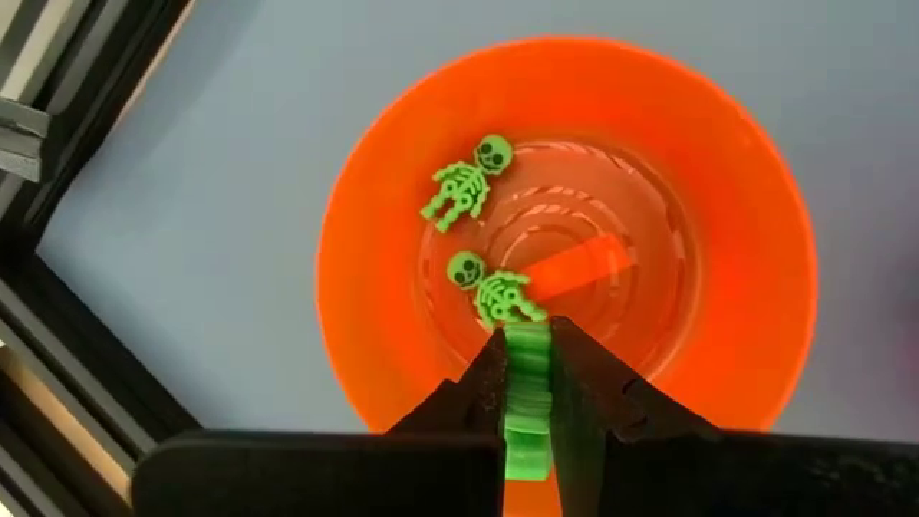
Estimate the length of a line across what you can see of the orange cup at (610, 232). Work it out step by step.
Real size: about 11.2 cm
Endpoints: (322, 234), (810, 232)
Apparent size = sqrt((810 - 322)^2 + (234 - 232)^2) = 488 px
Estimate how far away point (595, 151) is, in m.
0.14
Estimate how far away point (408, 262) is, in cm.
15.0
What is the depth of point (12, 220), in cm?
18.1
